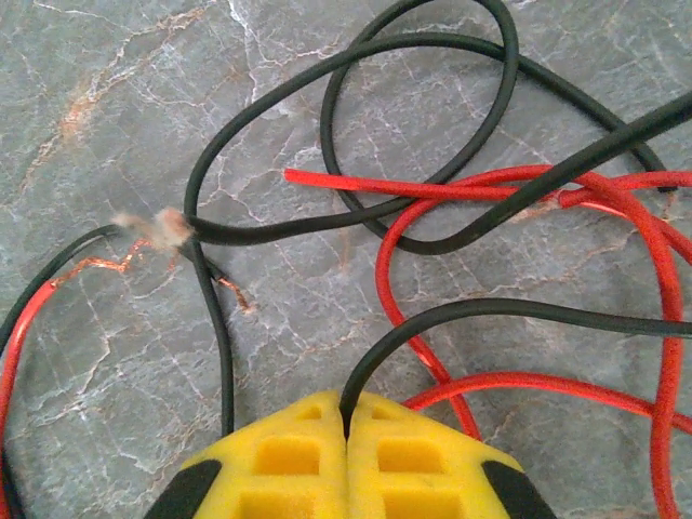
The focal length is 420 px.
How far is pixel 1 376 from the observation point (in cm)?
13.2

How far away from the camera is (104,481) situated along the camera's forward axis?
0.406 ft

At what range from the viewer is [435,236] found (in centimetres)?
10.6

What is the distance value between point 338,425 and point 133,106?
0.115 metres

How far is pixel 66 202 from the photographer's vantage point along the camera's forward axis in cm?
13.4

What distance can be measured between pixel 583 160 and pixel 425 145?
4.8 cm

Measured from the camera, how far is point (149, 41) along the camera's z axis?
13.1 centimetres

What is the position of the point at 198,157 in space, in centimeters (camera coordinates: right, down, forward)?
(-4.5, -2.9, 12.4)

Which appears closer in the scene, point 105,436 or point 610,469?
point 610,469

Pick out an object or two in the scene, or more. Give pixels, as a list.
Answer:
- black cable [433, 319]

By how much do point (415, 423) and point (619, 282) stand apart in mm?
59

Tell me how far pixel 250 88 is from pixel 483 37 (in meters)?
0.065

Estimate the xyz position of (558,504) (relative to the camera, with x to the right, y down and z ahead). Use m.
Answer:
(0.048, 0.057, 0.096)

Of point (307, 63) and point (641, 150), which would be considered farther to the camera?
point (307, 63)

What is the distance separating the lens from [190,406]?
0.390 ft

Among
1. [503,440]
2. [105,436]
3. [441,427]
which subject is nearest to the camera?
[441,427]

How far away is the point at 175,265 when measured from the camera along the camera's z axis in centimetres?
12.3

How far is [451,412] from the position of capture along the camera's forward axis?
0.337 ft
